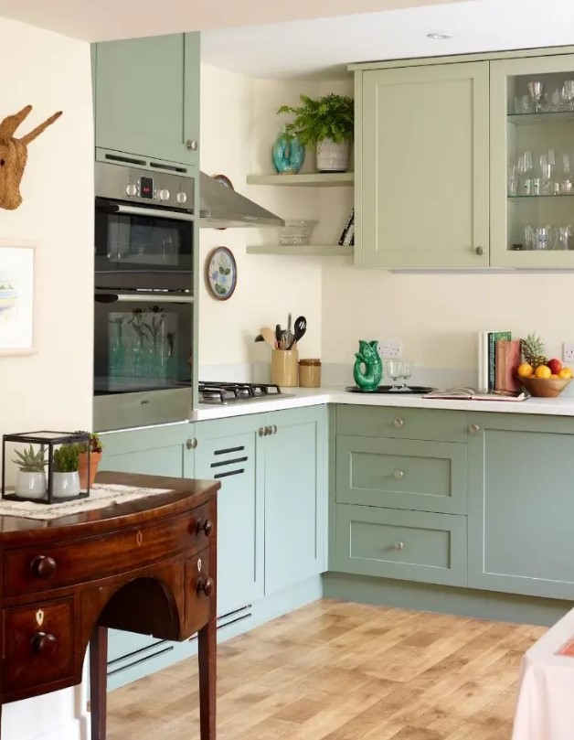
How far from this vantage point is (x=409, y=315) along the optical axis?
5461mm

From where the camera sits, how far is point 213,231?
5020mm

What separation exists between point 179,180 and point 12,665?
2.03 m

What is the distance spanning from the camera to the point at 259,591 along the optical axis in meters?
4.55

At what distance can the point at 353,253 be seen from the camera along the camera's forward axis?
5.20 m

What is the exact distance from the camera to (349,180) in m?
5.19

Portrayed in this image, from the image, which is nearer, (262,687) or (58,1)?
(58,1)

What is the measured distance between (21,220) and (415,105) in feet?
7.98

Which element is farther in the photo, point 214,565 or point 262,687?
point 262,687

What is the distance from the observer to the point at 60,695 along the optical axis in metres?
3.23

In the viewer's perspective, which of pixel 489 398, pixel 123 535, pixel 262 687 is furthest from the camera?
pixel 489 398

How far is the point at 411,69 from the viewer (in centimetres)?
498

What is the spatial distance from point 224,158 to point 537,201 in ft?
4.60

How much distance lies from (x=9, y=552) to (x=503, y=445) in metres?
2.63

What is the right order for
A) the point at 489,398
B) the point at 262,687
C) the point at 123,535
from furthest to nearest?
the point at 489,398 > the point at 262,687 > the point at 123,535

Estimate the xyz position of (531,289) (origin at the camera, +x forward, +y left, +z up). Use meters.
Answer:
(5.17, -1.11, 0.37)

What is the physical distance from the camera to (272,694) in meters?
3.80

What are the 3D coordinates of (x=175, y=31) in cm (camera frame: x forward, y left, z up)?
(303, 30, 90)

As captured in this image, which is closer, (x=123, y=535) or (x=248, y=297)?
(x=123, y=535)

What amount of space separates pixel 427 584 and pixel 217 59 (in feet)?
8.05

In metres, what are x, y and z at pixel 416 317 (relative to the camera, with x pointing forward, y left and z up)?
(5.45, -0.62, 0.25)

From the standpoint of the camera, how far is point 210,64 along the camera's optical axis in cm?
502

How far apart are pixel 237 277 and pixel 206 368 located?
47 cm
